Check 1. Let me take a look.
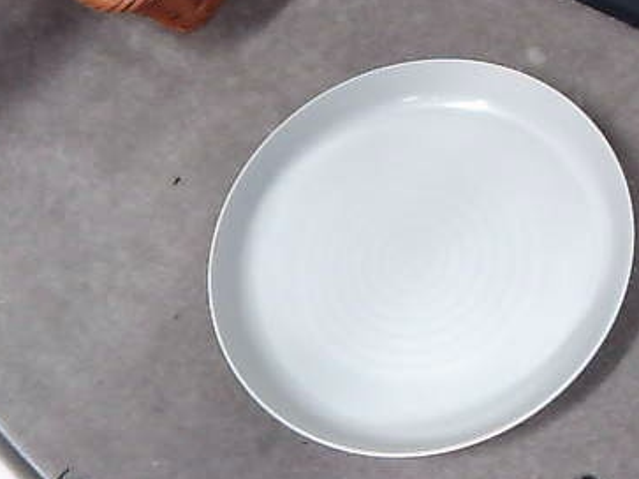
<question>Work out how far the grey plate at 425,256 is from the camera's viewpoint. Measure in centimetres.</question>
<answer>The distance between the camera and the grey plate at 425,256 comes out to 35.4 cm.</answer>
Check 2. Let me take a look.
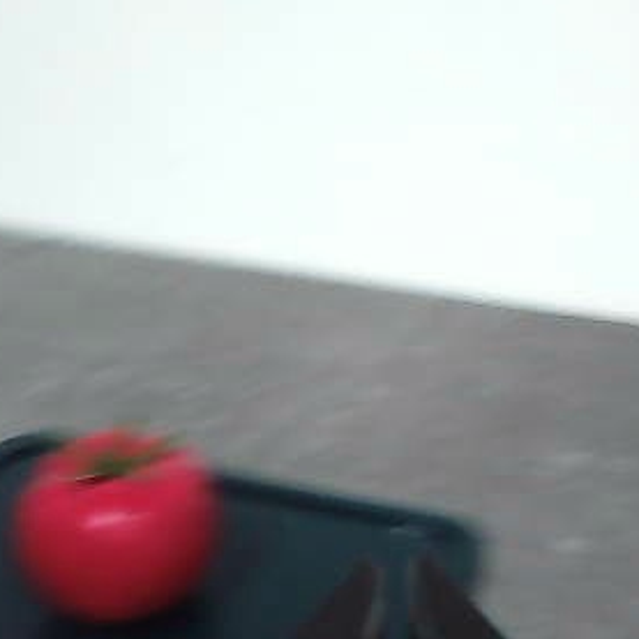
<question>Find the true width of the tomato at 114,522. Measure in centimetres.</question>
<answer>The tomato at 114,522 measures 8.1 cm across.</answer>
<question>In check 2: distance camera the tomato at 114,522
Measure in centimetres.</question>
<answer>The distance from the camera to the tomato at 114,522 is 40.8 cm.</answer>
